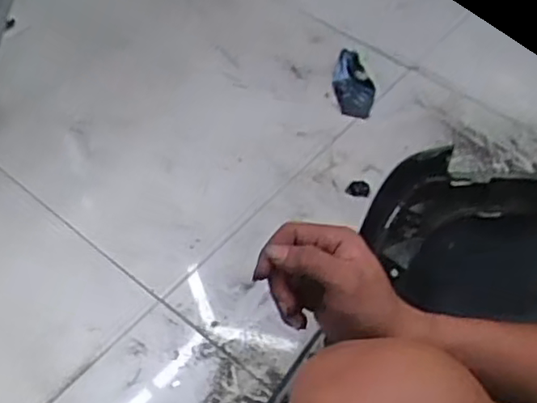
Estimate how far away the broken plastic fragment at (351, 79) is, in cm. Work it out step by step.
Endpoints: (341, 50), (365, 119)
True size ≈ 12.1 cm
Size in pixels = sqrt((365 - 341)^2 + (119 - 50)^2) = 73 px
Focal length ≈ 640 px
Depth = focal length * true size / size in pixels = 640 * 12.1 / 73 = 106.1 cm
